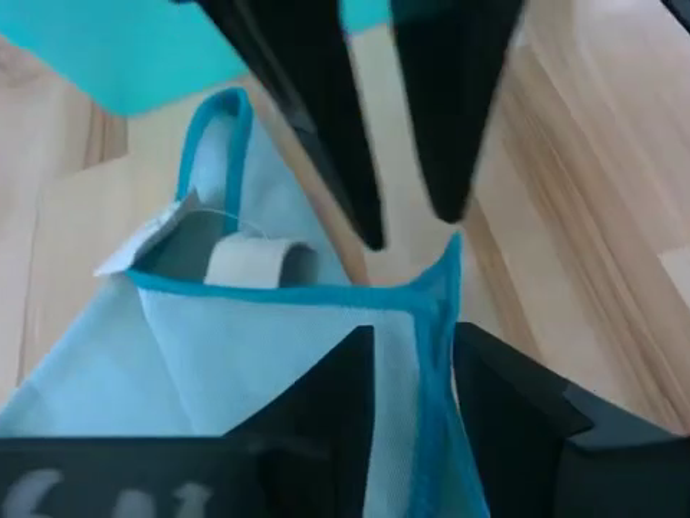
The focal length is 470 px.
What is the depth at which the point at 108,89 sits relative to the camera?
208 mm

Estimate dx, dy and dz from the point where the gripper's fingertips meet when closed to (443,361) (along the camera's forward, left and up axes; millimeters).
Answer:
(26, -13, -10)

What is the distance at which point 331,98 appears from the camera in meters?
0.094

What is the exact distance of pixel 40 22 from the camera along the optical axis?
0.575 ft

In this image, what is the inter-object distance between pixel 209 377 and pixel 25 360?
8.2cm

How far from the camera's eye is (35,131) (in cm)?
23.5

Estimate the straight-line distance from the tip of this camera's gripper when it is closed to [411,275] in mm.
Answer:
47

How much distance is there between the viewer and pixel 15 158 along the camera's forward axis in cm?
22.9

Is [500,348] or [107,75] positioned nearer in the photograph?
[500,348]

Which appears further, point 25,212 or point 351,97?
point 25,212

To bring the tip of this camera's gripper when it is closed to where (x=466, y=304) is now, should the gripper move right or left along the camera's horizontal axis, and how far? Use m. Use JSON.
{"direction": "right", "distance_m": 0.023}

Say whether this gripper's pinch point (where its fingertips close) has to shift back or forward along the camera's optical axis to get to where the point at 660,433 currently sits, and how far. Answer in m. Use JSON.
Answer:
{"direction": "back", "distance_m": 0.053}

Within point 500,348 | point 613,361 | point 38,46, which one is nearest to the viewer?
point 500,348

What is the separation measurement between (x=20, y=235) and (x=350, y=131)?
17.7 cm

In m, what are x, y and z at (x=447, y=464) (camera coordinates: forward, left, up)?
(0.124, -0.028, -0.056)

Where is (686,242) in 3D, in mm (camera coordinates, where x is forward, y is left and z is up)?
(136, -104, 5)

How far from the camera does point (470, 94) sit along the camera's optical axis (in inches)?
4.14

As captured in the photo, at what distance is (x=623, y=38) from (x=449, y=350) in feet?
0.467

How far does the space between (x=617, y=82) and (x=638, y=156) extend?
3.4 centimetres

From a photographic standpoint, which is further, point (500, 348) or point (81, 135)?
point (81, 135)

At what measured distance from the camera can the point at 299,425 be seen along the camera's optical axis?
0.200 ft

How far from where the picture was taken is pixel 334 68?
91 millimetres

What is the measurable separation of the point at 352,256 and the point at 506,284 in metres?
0.052

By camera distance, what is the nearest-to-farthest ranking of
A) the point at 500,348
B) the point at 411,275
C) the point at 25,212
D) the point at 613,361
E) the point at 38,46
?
the point at 500,348 < the point at 613,361 < the point at 411,275 < the point at 38,46 < the point at 25,212

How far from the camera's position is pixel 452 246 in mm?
153

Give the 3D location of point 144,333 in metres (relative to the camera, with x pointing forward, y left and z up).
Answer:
(0.168, 0.071, -0.026)

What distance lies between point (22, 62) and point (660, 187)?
0.316m
